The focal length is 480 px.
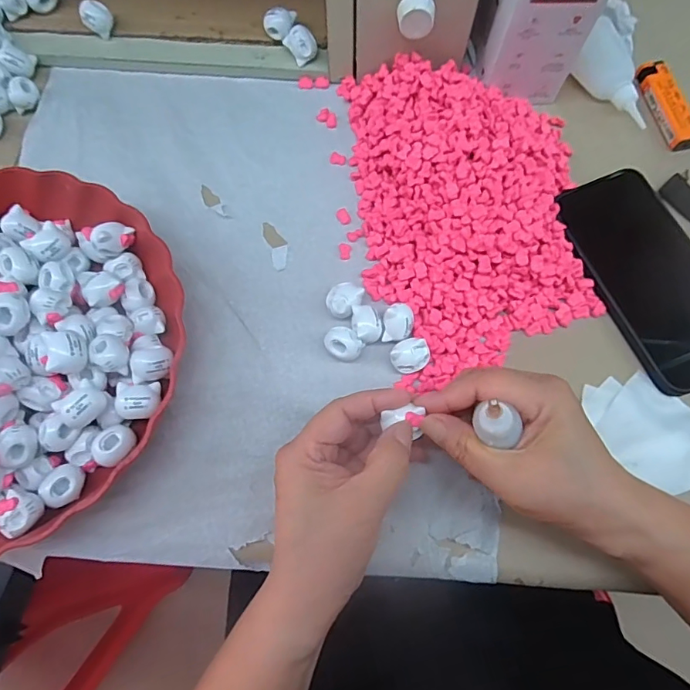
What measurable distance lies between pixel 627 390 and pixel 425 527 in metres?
0.164

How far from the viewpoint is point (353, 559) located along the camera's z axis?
0.243 meters

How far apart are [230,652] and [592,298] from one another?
0.316 m

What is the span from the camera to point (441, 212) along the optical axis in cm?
33.4

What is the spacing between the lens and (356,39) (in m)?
0.373

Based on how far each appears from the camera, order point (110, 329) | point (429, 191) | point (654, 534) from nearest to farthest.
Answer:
point (654, 534) → point (110, 329) → point (429, 191)

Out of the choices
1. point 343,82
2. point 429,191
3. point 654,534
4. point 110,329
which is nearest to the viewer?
point 654,534

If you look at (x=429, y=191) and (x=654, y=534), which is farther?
(x=429, y=191)

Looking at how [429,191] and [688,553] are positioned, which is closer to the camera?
[688,553]

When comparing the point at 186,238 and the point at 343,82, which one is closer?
the point at 186,238

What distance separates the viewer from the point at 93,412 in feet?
0.938

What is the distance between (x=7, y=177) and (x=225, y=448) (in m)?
0.239

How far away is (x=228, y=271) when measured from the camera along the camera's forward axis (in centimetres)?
35.5

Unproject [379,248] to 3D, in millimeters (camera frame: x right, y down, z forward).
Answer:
(25, -70, 354)

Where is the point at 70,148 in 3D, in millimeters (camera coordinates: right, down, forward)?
(-220, -157, 388)

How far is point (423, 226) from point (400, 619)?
0.251 meters

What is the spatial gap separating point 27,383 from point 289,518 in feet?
0.584

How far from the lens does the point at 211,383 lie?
0.326 m

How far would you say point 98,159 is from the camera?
0.385 metres

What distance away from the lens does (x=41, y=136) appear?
39.1 cm

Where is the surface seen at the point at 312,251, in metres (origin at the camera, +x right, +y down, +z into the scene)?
(-0.024, -0.070, 0.363)

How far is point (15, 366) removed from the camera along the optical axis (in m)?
0.279

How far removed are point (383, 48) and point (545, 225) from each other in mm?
190
